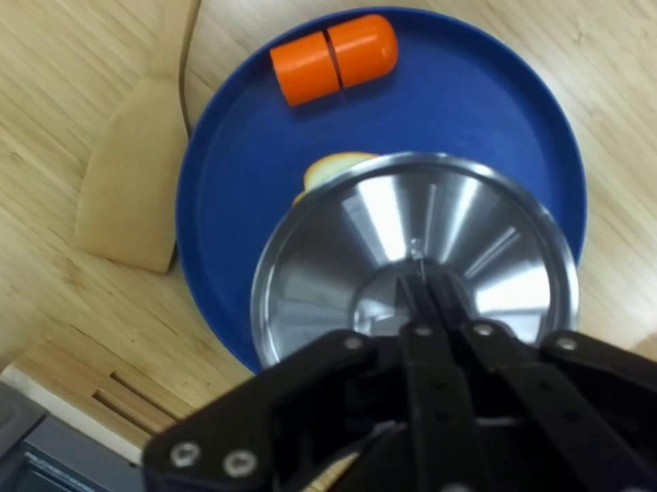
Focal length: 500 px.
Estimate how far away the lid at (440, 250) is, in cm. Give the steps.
Real span ≈ 11.0 cm
Endpoints: (257, 267), (565, 239)
Span in pixels = sqrt((565 - 257)^2 + (267 - 239)^2) = 309 px
Depth = focal length * real span / span in pixels = 500 * 11.0 / 309 = 17.8 cm
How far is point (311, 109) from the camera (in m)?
0.31
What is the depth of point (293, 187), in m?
0.32
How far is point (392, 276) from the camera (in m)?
0.17
